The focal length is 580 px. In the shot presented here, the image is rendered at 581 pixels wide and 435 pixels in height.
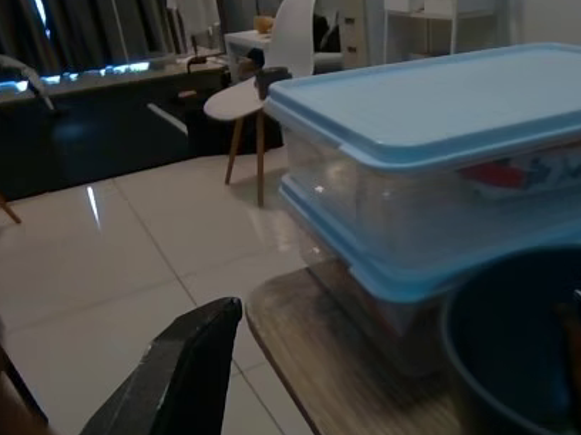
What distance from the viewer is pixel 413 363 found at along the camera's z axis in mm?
253

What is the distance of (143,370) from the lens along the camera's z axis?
0.268 feet

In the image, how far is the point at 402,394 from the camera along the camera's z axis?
9.64 inches

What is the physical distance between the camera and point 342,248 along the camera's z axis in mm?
268

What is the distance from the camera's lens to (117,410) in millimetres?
76

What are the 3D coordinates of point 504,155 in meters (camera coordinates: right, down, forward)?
(0.085, -0.025, 0.221)

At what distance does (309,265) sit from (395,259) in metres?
0.125

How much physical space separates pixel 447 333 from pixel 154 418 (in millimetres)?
125

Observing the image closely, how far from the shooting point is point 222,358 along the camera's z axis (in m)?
0.098

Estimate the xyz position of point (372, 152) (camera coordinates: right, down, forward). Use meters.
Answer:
(0.031, -0.025, 0.218)

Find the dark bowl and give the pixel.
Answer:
[506, 323]

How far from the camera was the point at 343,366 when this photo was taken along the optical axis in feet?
0.878

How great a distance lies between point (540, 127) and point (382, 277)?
0.090m

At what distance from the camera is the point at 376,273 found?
0.242 metres
